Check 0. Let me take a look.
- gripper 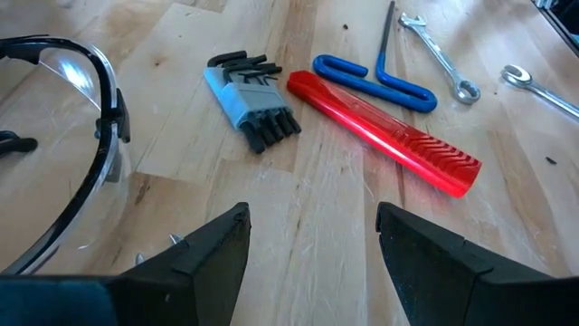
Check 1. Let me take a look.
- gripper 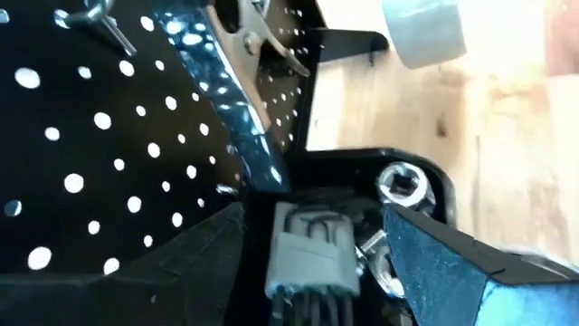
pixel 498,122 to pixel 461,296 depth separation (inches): 6
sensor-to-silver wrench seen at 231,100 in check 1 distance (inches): 4
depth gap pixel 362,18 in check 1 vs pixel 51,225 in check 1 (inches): 9
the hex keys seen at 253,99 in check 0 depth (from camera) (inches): 7
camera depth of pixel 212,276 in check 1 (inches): 3
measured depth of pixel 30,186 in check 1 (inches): 4
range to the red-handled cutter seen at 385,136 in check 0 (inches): 7
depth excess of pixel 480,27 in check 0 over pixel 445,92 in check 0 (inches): 4
